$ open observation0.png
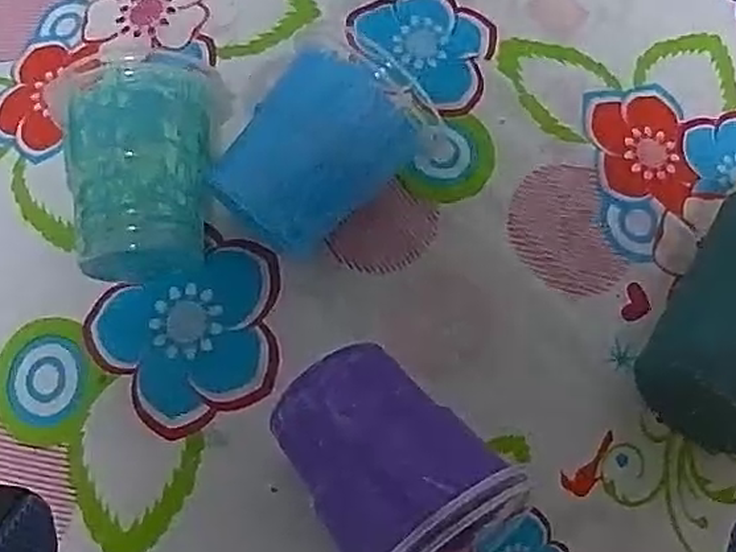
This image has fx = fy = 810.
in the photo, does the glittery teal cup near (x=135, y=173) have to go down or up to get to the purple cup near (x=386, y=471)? Down
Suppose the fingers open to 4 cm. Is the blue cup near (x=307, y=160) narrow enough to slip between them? No
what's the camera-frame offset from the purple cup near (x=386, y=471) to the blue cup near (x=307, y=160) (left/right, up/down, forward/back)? 3.0 cm left, 10.5 cm up, 5.9 cm forward
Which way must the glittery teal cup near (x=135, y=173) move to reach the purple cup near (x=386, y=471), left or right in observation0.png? Right
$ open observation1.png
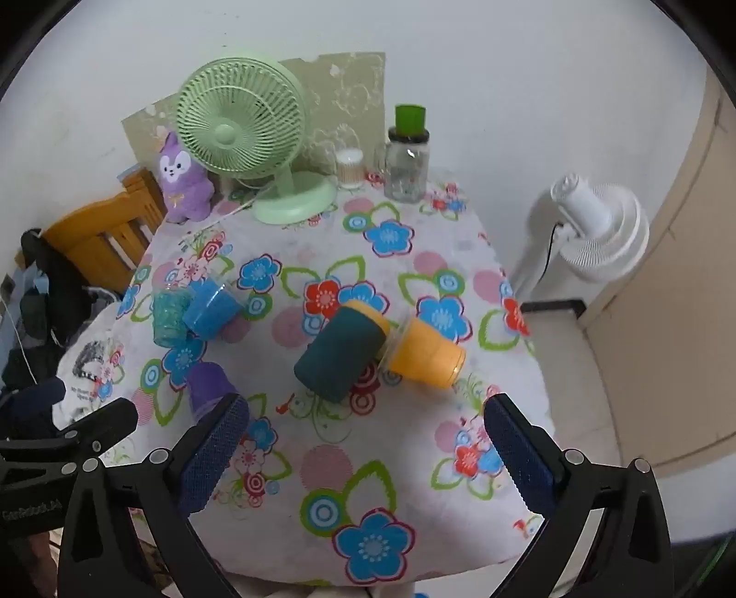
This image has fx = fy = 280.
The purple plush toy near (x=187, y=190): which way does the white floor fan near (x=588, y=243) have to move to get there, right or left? Left
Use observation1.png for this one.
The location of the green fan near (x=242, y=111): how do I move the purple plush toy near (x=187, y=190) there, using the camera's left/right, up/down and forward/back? 21.3 cm right, 0.1 cm up, 19.7 cm back
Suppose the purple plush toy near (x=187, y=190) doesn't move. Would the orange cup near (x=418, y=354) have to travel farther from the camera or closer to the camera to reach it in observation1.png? Farther
